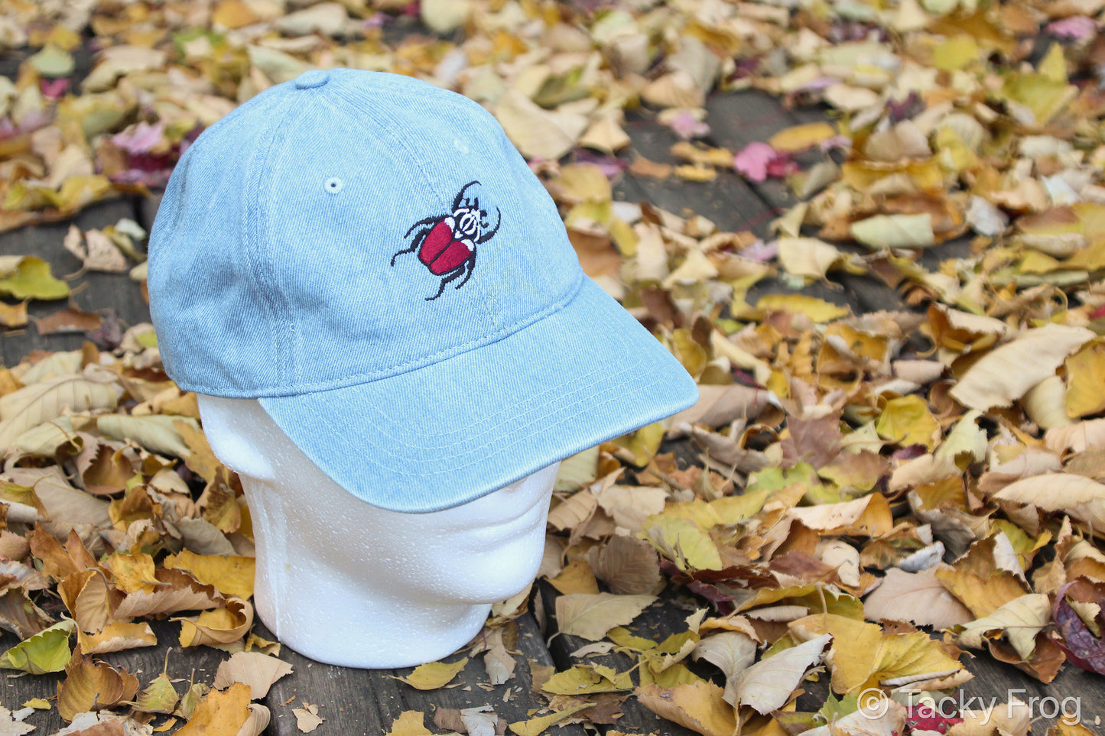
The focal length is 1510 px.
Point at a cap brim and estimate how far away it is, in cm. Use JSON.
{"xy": [489, 410], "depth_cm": 60.0}
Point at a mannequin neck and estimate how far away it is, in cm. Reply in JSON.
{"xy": [347, 604], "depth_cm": 68.2}
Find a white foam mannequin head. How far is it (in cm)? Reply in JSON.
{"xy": [372, 550], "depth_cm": 64.3}
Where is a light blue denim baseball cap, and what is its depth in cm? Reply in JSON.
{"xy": [396, 294], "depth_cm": 59.4}
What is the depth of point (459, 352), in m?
0.605
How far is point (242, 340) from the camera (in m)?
0.601
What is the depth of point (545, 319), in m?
0.626
